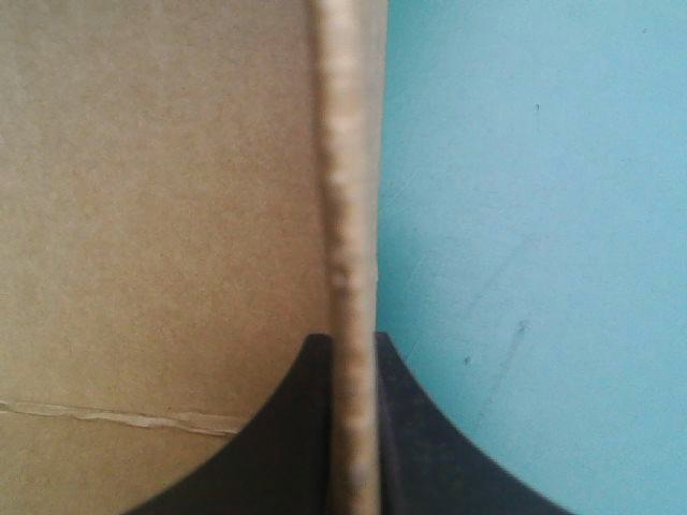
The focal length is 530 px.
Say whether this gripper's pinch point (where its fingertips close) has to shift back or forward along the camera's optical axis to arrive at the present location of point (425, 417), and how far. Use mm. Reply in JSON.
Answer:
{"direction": "back", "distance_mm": 38}

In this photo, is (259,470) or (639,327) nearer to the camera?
(259,470)

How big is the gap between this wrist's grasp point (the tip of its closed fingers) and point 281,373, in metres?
0.069

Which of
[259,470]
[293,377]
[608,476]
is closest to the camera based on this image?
[259,470]

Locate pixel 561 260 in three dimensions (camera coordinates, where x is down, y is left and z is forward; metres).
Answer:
(0.017, -0.138, 0.335)

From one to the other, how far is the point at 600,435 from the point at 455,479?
11.42 inches

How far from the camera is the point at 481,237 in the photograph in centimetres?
34.5

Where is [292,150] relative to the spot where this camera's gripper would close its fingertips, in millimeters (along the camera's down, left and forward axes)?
(-59, 17, 49)

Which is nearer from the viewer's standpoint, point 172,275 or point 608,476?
point 172,275

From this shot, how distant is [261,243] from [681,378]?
27.4cm

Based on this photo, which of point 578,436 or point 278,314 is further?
point 578,436

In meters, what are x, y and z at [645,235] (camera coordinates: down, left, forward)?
(0.002, -0.189, 0.333)

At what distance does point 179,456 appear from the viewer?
0.189 meters

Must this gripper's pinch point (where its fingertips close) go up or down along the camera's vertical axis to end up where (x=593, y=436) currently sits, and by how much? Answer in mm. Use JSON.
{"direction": "down", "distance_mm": 86}

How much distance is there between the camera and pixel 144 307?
185 mm

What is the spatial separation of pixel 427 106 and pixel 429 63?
33mm

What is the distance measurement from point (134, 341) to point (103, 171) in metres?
0.060

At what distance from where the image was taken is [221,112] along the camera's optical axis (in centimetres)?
17.1

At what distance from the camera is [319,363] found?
0.333ft

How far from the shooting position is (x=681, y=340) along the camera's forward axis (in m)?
0.316

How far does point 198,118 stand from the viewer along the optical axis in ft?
0.562

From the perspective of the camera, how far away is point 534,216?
0.344 m

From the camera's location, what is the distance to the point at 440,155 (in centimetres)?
36.2

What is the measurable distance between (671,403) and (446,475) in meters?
0.307

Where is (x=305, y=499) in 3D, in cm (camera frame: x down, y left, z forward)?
(3.1, 0.4, 6.2)

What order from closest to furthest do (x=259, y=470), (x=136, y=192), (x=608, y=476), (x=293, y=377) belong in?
(x=259, y=470) < (x=293, y=377) < (x=136, y=192) < (x=608, y=476)
